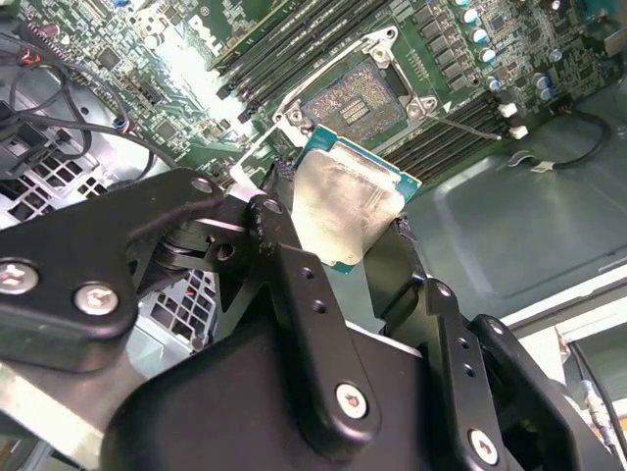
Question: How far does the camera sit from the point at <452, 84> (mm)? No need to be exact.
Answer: Roughly 264 mm.

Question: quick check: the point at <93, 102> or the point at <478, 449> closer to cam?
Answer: The point at <478, 449>.

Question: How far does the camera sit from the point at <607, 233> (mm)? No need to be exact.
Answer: Roughly 198 mm.

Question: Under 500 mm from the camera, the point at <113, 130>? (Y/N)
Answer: Y.

